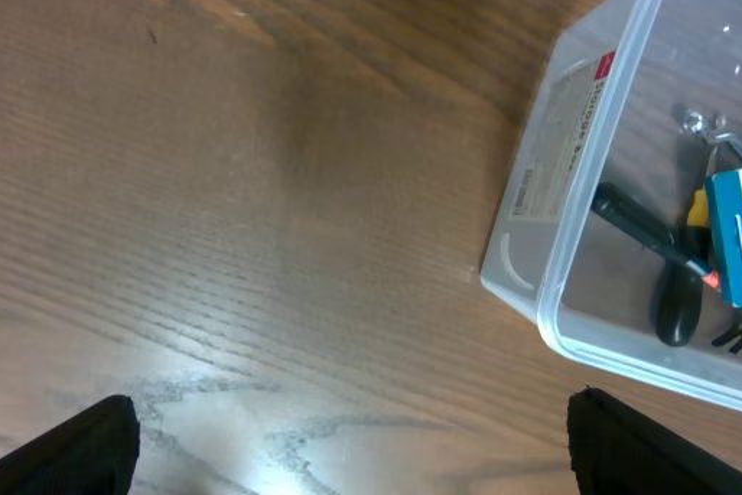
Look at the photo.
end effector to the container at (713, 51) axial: 25.3 centimeters.
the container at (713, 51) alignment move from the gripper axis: Right: 22.1 centimeters, up: 5.5 centimeters.
